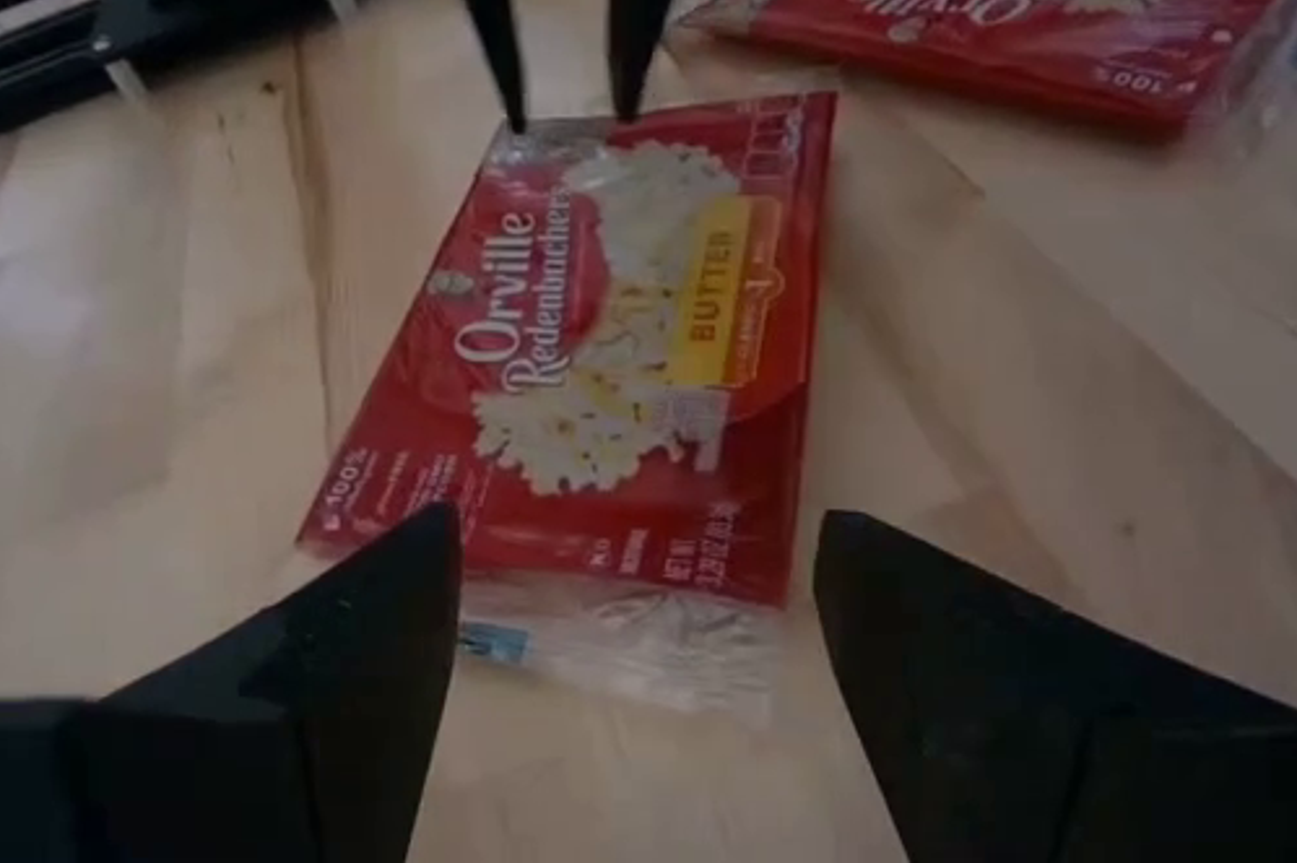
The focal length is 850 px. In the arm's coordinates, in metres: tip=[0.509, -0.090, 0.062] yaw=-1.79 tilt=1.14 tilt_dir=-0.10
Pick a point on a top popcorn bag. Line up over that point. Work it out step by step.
Top popcorn bag: pixel (1098, 22)
Spot straight below the gripper: (715, 732)
Gap right in the picture ≈ 0.131 m
Gap up in the picture ≈ 0.174 m
Picture right, in the arm's axes = (cos(yaw), sin(yaw)) = (cos(-1.79), sin(-1.79)) = (-0.217, -0.976)
Picture up, in the arm's axes = (-sin(yaw), cos(yaw)) = (0.976, -0.217)
Move = gap right × picture right + gap up × picture up = 0.131 × (-0.217, -0.976) + 0.174 × (0.976, -0.217) = (0.141, -0.166) m
New position = tip + move = (0.509, -0.090) + (0.141, -0.166) = (0.650, -0.256) m
Distance to move = √(0.141² + (-0.166)²) = 0.218 m
Lined up before moving (within 0.02 m)? 0.218 ≥ 0.02, so no
